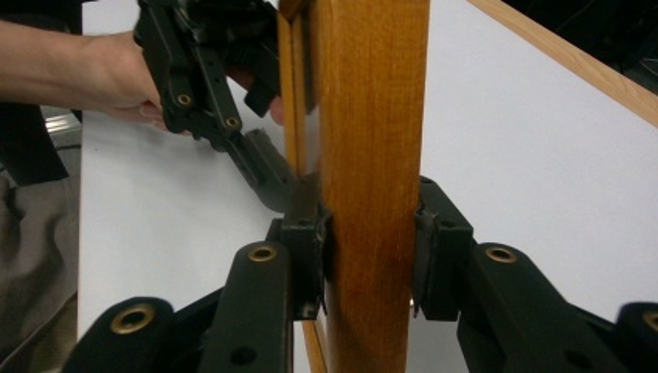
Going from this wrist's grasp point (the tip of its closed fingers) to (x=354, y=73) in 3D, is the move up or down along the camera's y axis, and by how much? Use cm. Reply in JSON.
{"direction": "up", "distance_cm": 3.0}

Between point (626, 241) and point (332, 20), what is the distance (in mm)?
290

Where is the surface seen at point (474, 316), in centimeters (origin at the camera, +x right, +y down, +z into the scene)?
(2.9, 2.6, 6.7)

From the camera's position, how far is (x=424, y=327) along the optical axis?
20.6cm

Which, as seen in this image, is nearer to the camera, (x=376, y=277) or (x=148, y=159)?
(x=376, y=277)

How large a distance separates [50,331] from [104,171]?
5.12 inches

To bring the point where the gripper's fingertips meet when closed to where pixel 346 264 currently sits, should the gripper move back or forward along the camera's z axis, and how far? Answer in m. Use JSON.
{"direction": "back", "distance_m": 0.031}

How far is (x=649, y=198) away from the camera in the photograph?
270mm

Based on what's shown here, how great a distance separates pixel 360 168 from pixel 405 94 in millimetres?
19

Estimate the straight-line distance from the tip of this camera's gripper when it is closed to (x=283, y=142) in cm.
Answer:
19.9

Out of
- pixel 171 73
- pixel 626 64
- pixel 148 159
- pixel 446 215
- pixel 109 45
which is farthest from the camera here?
pixel 626 64

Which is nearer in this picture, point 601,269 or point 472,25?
point 601,269

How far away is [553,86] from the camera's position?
363 millimetres

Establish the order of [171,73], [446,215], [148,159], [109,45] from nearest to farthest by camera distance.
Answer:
1. [446,215]
2. [171,73]
3. [109,45]
4. [148,159]

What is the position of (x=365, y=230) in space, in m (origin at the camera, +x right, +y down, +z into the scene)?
(0.009, 0.010, 0.079)

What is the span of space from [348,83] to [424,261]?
0.043 m

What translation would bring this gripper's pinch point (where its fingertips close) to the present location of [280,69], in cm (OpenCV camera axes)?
(-3.5, -7.1, 7.3)

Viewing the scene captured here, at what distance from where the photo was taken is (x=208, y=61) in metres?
0.166

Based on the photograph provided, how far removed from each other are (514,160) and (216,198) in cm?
25.2

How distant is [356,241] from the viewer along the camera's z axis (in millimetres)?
80

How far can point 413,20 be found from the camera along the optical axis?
0.068 metres

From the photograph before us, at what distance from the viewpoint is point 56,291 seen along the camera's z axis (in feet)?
0.897

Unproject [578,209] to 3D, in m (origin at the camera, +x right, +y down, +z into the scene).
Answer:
(0.196, 0.018, 0.262)

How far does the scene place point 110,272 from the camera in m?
0.220

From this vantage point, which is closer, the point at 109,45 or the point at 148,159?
the point at 109,45

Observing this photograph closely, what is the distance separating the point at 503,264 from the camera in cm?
6.6
